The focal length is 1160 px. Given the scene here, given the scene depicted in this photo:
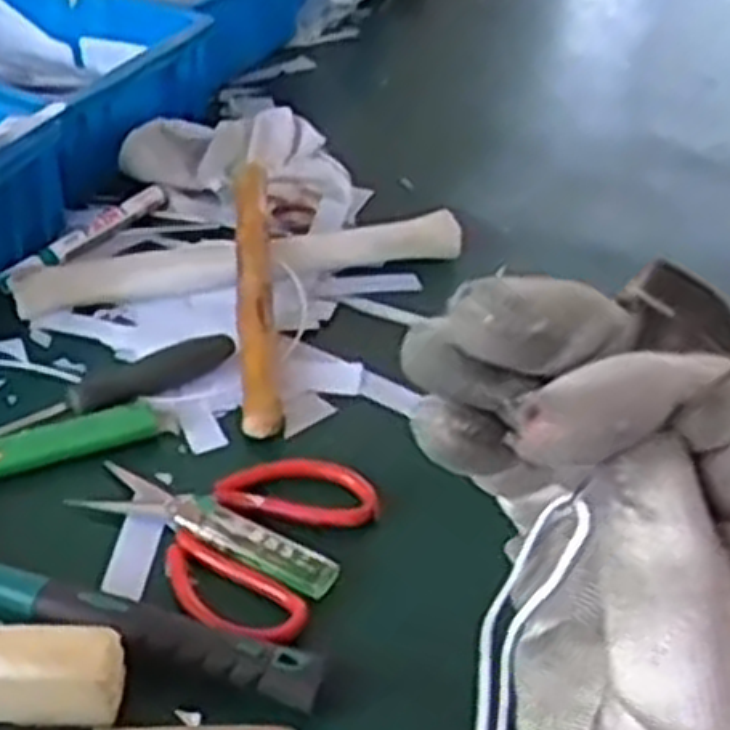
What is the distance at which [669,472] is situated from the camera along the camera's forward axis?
0.21 m

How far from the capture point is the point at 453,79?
1.06 meters

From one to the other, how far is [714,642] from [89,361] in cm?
54.5

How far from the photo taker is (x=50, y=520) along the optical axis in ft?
1.93

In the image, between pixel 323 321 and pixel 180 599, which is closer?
pixel 180 599

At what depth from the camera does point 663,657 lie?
0.21 m

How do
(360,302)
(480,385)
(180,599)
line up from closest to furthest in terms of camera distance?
(480,385) → (180,599) → (360,302)

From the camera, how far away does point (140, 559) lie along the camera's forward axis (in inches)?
22.12

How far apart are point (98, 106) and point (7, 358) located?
22.2 centimetres

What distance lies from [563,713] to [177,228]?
0.61 meters

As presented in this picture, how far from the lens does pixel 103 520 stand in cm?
58.9

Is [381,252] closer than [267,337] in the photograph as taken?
No

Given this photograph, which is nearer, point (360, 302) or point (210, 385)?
point (210, 385)

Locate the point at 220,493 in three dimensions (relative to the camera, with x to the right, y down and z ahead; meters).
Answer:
(-0.076, 0.067, 0.602)

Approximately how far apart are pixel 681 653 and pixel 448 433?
0.07m

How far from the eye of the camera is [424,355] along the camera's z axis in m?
0.24

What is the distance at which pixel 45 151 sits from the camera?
74.4 cm

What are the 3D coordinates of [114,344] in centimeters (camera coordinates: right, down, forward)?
(-15.5, -1.2, 71.5)

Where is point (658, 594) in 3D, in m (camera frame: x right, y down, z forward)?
(0.052, 0.041, 0.207)

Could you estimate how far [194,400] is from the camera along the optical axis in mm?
666

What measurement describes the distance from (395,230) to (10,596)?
0.38m

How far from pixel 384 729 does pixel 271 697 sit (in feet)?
0.17

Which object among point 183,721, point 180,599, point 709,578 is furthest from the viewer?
point 180,599
